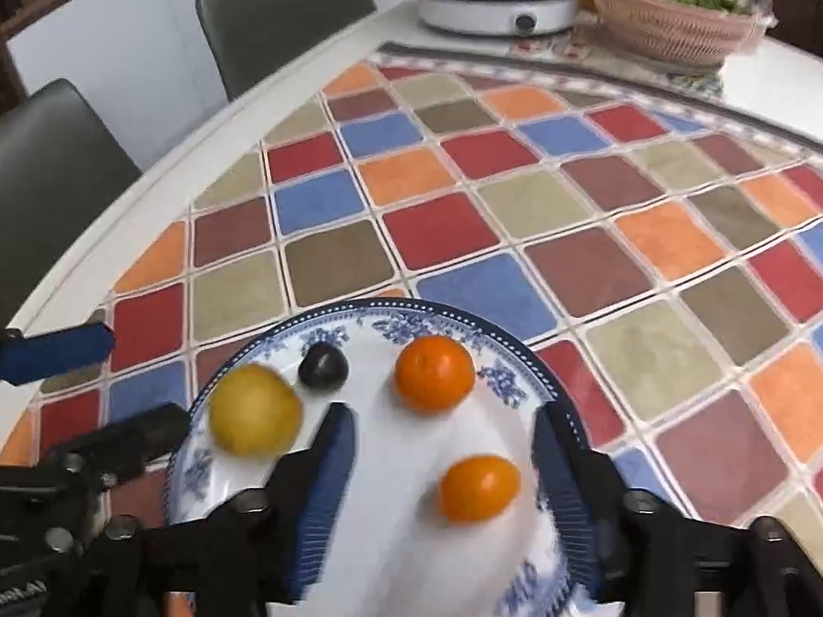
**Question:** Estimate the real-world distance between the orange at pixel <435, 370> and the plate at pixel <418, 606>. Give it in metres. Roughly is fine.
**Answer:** 0.11 metres.

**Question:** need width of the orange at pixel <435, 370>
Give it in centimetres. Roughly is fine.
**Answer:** 4 centimetres.

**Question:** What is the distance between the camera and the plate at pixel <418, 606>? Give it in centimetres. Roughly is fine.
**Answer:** 17 centimetres.

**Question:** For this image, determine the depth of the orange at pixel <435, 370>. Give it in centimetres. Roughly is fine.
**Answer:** 21 centimetres.

